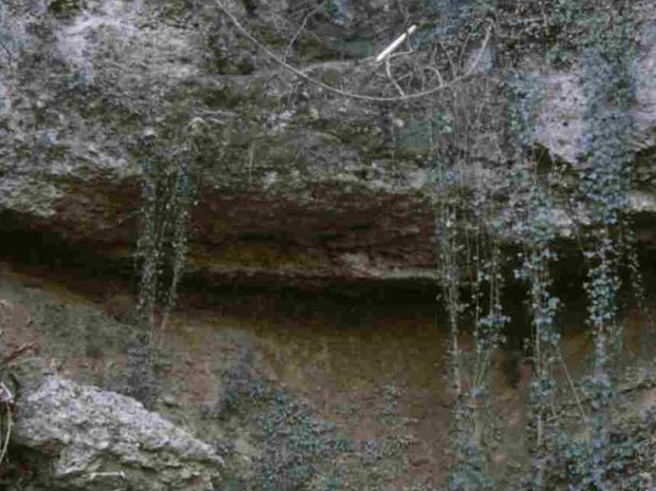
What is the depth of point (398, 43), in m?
5.988
